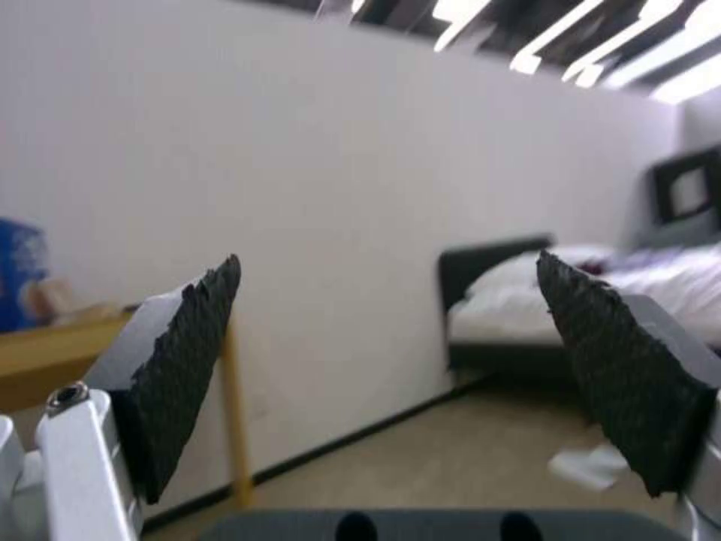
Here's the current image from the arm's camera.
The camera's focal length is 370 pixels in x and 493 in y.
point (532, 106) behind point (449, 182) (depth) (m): 0.53
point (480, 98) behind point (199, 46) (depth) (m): 1.04
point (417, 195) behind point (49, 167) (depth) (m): 1.03
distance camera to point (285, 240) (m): 2.19
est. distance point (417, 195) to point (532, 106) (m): 1.53
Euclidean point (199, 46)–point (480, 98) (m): 2.16
